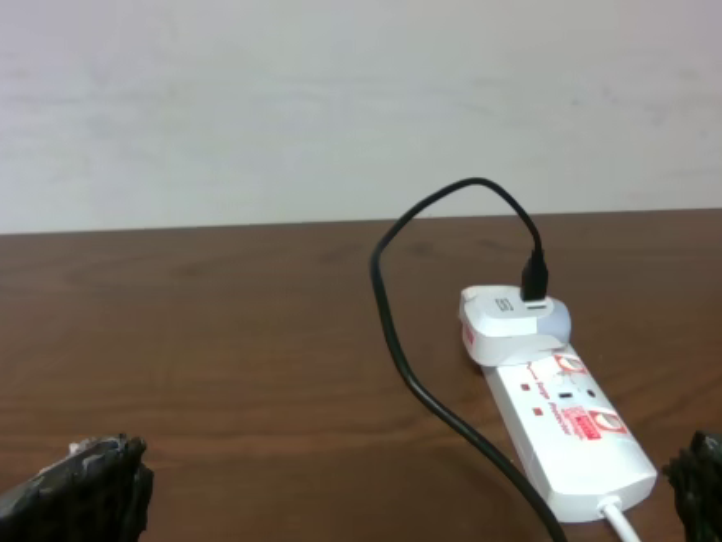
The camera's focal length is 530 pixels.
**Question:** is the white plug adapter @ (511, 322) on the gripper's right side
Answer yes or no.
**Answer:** Yes.

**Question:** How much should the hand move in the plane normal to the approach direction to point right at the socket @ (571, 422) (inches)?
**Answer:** 3.7 inches right; 4.7 inches down.

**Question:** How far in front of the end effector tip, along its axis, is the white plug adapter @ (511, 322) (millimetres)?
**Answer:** Approx. 234 millimetres.

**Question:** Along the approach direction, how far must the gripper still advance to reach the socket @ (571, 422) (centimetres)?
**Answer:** Approx. 17.1 centimetres.

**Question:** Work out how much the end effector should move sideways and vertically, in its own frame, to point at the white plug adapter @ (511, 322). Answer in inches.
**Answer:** 2.7 inches right; 3.5 inches down.

